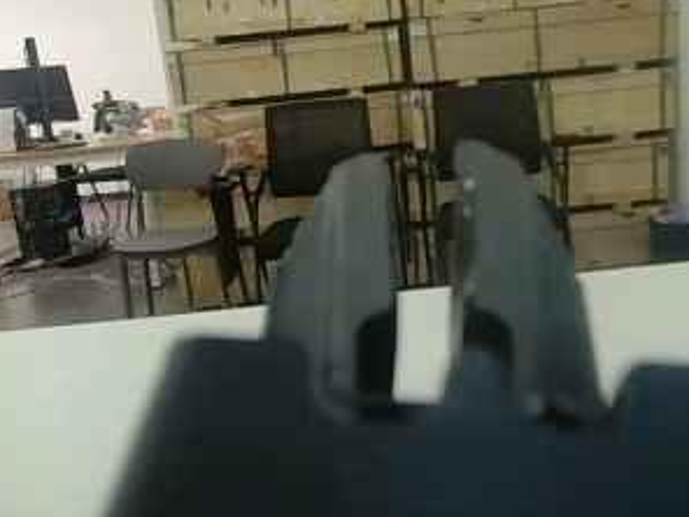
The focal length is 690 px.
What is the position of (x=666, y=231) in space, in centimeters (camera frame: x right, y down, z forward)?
(127.4, -10.4, 259.4)

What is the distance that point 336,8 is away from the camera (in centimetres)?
287.6

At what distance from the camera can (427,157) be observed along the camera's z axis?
9.520ft

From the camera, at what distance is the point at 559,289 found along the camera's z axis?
0.080m

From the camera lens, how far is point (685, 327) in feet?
1.709

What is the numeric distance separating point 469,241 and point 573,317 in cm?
1.8

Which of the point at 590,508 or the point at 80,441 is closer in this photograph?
the point at 590,508

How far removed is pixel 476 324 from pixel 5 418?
0.533 m

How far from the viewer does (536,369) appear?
70 millimetres

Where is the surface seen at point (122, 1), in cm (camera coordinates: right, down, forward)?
(-150.9, -176.5, 481.6)

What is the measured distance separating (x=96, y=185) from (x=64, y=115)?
0.809 m

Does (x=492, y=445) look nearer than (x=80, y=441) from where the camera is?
Yes

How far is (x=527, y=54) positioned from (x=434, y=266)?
38.14 inches

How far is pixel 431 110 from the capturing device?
277.9 centimetres

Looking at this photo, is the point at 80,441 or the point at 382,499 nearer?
the point at 382,499

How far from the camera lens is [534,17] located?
8.878ft

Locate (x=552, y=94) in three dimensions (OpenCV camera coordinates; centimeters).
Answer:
(86.4, -68.3, 274.9)

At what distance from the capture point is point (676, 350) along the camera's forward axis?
485 millimetres

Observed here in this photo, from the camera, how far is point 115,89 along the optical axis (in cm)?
495.3

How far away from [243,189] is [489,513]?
9.081 feet
